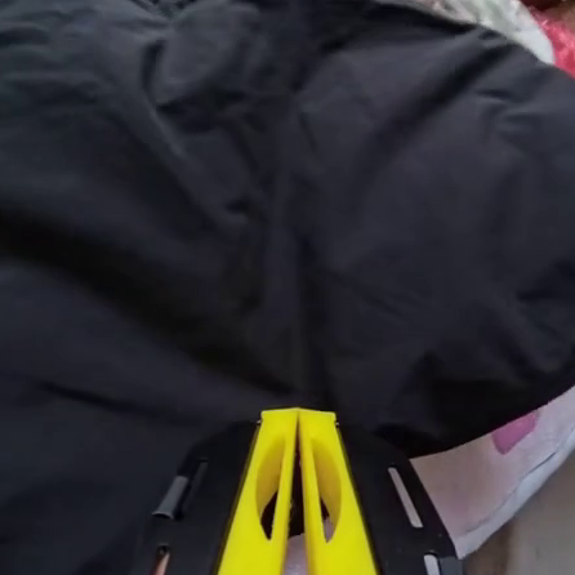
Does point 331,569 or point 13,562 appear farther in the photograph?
point 13,562

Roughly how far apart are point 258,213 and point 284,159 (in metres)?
0.04

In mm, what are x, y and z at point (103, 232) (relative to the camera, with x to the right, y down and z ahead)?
(-88, -32, 168)

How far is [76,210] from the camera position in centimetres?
16.4

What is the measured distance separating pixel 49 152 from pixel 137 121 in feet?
0.16

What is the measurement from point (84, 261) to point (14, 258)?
0.03 m

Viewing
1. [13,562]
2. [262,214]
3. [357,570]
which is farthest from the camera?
[262,214]

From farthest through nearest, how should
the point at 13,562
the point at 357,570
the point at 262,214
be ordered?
the point at 262,214, the point at 13,562, the point at 357,570

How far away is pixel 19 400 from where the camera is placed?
13.1cm

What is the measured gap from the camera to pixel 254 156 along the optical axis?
21.7 centimetres

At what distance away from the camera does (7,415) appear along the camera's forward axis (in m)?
0.12

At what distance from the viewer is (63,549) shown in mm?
118

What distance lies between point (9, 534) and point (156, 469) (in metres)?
0.08

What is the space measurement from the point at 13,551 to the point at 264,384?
0.508 ft

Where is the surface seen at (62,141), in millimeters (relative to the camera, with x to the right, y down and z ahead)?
(-111, -84, 166)

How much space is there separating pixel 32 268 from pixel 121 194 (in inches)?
2.20

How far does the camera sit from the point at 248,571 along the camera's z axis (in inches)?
2.22

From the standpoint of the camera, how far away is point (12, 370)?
133 millimetres

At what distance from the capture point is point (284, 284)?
20.2 cm

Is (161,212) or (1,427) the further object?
(161,212)

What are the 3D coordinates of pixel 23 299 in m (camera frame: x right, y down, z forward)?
(-0.120, -0.004, 0.145)

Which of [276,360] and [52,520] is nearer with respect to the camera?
[52,520]

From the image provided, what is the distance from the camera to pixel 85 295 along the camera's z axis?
0.16 meters
